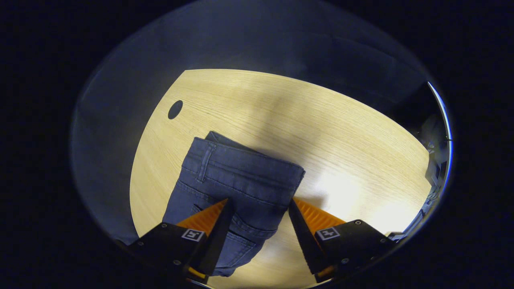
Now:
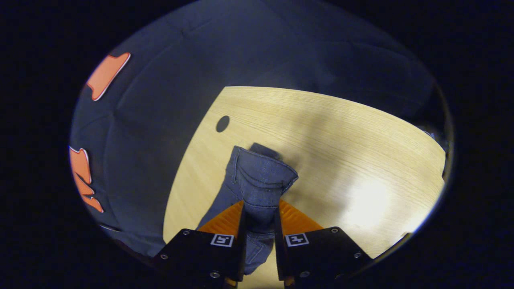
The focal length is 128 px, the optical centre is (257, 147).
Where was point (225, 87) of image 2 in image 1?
[184, 71]
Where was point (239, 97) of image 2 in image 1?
[196, 80]
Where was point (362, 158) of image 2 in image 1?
[333, 151]
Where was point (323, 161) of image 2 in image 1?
[285, 153]
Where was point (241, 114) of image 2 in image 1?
[195, 99]
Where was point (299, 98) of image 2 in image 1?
[262, 81]
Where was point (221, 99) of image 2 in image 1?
[177, 83]
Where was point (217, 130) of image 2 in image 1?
[169, 116]
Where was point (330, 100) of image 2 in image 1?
[298, 84]
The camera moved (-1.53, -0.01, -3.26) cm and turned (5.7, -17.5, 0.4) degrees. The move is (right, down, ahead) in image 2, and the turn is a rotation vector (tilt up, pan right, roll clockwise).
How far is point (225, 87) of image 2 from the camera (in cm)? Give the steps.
In image 1: (184, 71)
Lens distortion: too large to triangulate
Depth: about 42.3 cm
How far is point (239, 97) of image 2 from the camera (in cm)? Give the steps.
In image 1: (196, 80)
Lens distortion: too large to triangulate
Depth: about 34.5 cm
